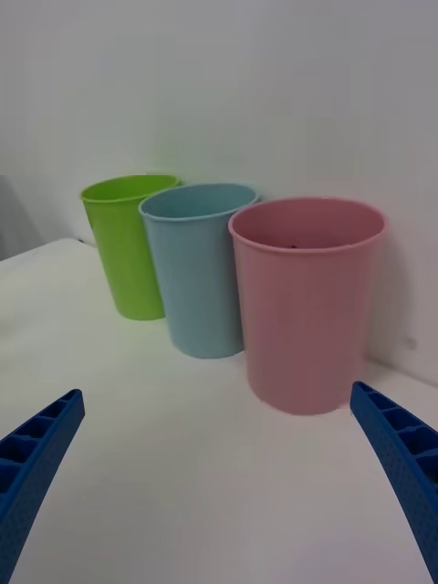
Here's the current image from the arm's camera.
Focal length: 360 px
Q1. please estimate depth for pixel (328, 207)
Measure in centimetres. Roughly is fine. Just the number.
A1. 44

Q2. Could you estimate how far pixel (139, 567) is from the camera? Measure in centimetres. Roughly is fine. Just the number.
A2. 31

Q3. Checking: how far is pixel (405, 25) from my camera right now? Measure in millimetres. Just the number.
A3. 325

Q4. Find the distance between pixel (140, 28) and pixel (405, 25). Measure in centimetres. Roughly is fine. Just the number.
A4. 39

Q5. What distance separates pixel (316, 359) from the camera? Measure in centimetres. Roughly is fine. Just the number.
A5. 39

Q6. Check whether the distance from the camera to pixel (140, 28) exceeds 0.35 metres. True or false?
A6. True

